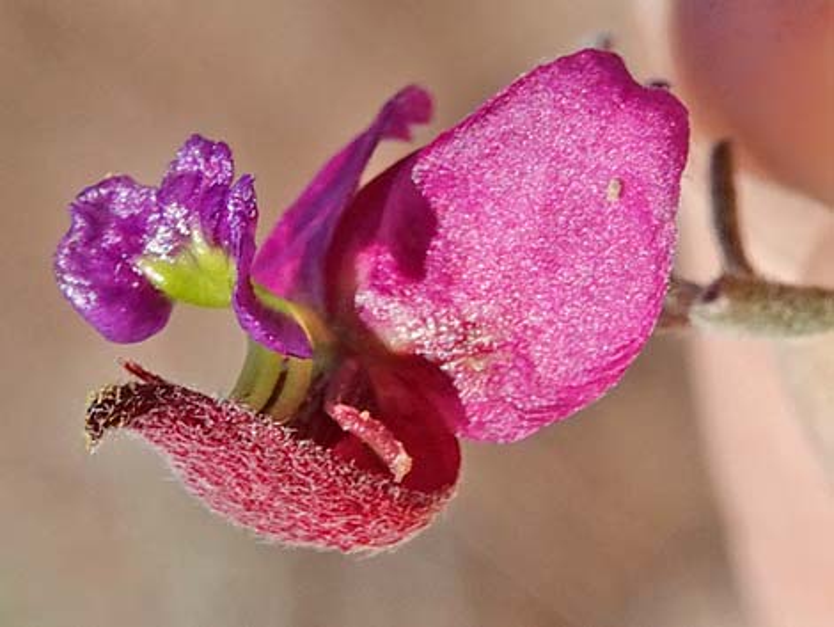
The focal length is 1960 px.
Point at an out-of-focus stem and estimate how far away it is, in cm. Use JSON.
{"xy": [726, 212], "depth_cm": 4.1}
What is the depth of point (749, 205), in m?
0.05
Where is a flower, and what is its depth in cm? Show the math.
Position in the image: (391, 301)
Opposite edges: (87, 423), (678, 183)
Size in the image = √((678 − 87)² + (423 − 183)²) = 638 px
Physical size ≈ 1.1 cm
Depth = focal length × physical size / size in the image = 1960 × 1.1 / 638 = 3.4 cm
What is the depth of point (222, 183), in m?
0.03
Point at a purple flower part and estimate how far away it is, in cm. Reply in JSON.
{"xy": [527, 244], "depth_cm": 3.3}
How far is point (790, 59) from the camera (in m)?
0.04
